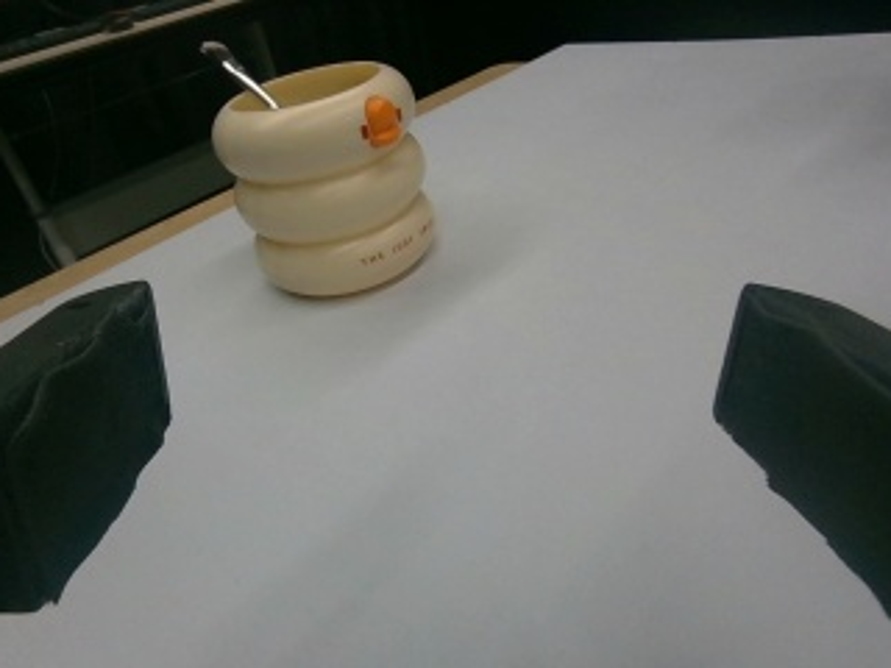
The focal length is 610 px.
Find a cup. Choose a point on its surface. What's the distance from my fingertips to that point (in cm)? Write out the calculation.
Where the fingertips would meet: at (453, 368), depth ≈ 11.2 cm
Cup: at (321, 157), depth ≈ 27.0 cm
Forward = object depth - fingertip depth = 27.0 - 11.2 = 15.8 cm
Right of the fingertips ≈ -4.4 cm
Down from the fingertips ≈ -8.5 cm
Total distance = √(forward² + right² + down²) = √(15.8² + (-4.4)² + (-8.5)²) = 18.5 cm
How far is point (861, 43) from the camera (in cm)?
50.3
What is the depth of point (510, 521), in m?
0.19
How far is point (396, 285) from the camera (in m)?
0.32
